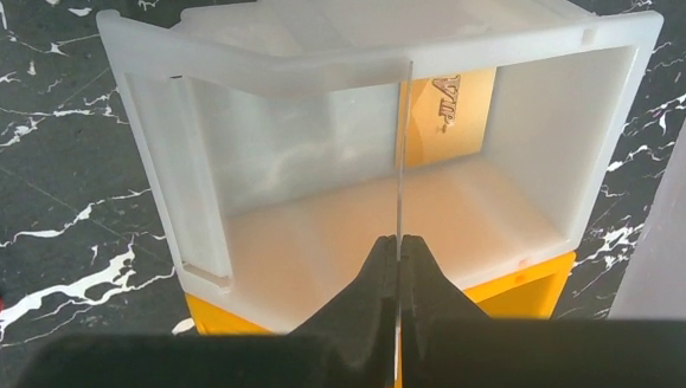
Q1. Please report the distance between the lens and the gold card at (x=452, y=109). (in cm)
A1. About 25.2 cm from the camera.

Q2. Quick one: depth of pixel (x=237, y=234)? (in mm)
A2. Roughly 243 mm.

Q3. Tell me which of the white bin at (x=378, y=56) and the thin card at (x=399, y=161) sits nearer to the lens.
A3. Pretty sure it's the white bin.

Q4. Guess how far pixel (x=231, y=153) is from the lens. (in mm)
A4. It's 232 mm away.

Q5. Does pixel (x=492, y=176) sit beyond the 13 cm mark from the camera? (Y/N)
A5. Y.

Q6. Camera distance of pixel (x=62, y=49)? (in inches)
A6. 7.3 in or so.

